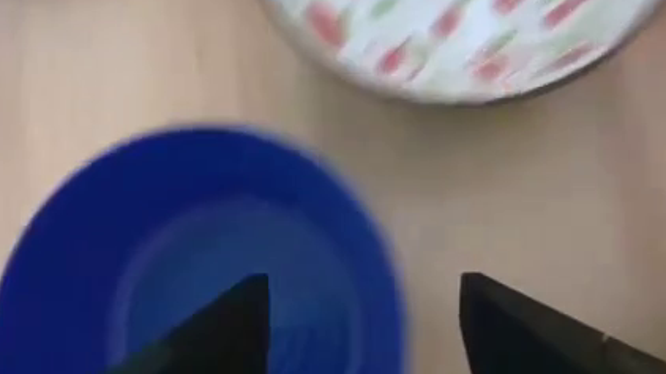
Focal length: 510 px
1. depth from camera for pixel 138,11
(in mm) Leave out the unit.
211
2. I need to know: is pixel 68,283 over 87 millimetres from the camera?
yes
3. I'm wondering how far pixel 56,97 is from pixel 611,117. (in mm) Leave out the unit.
212
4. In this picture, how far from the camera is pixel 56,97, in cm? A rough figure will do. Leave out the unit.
21
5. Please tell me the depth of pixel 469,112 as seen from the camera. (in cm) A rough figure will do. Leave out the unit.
19
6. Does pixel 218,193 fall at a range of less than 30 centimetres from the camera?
yes
